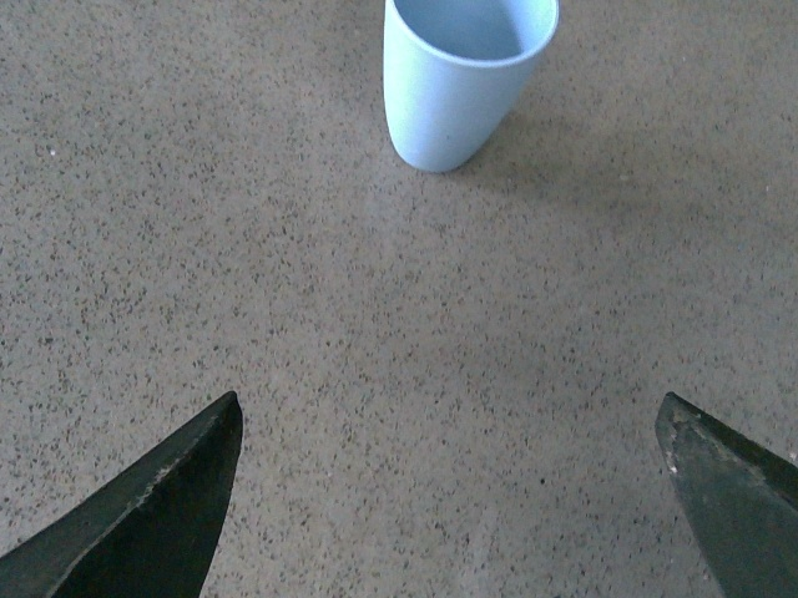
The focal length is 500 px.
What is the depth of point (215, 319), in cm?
26.4
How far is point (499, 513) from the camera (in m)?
0.254
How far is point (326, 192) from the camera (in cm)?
29.6
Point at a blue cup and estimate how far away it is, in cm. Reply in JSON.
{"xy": [466, 65], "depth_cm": 20.7}
